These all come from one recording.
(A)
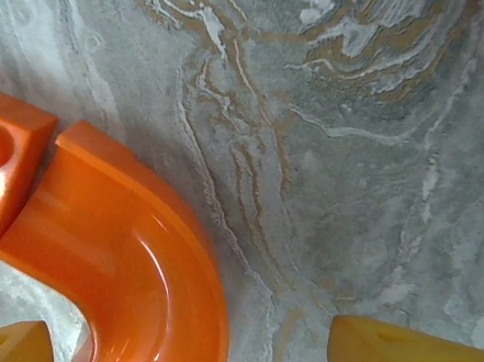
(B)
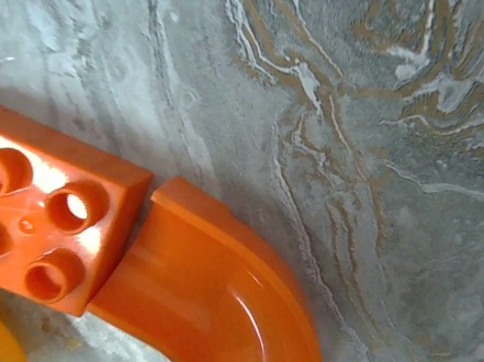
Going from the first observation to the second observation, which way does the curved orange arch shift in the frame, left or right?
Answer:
Right.
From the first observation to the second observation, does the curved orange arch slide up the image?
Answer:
No.
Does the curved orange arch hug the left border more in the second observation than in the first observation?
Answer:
No.
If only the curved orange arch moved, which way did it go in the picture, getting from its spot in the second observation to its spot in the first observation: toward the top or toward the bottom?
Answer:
Toward the top.
